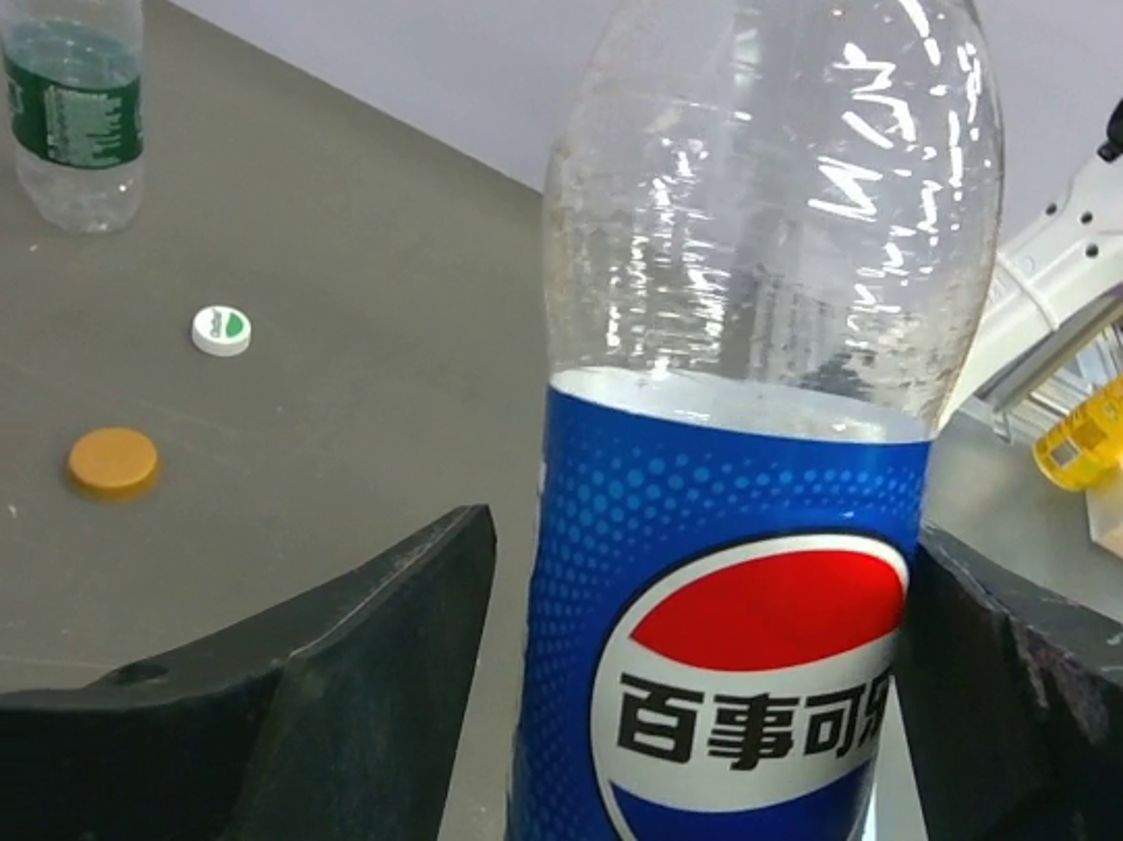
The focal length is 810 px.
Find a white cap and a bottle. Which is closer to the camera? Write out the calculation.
White cap: pixel (222, 330), depth ≈ 50.0 cm
Bottle: pixel (775, 189), depth ≈ 10.0 cm
Comparison: 10.0 < 50.0
Answer: bottle
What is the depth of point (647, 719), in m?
0.11
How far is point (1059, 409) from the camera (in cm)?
93.3
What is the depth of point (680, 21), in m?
0.10
